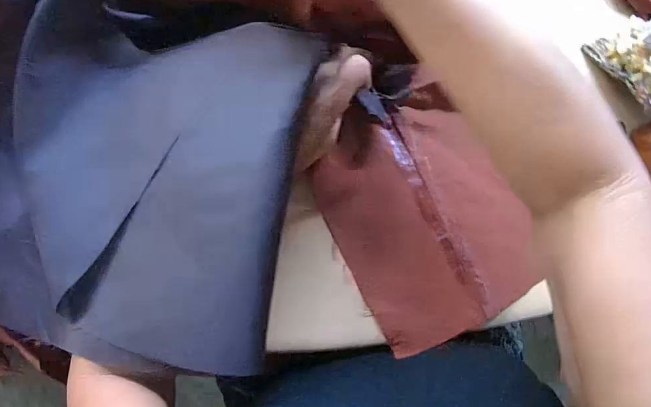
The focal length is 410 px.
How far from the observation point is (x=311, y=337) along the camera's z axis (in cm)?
30.2

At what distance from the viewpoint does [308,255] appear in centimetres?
30.7

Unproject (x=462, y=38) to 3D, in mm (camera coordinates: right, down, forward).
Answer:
(68, -80, 180)

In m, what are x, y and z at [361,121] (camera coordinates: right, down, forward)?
(0.029, -0.065, 0.316)

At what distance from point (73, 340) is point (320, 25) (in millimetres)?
298

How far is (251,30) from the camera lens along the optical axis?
0.27 meters

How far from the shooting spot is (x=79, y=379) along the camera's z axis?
0.737ft

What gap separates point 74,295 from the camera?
23.8cm

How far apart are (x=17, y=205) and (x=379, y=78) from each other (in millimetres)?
304

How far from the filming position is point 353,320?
0.999ft

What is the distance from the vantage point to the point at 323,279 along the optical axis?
12.04 inches

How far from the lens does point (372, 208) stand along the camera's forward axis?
0.31 metres

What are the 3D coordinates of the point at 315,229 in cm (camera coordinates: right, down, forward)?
(-0.8, 2.0, 30.9)

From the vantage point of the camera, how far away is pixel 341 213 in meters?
0.31
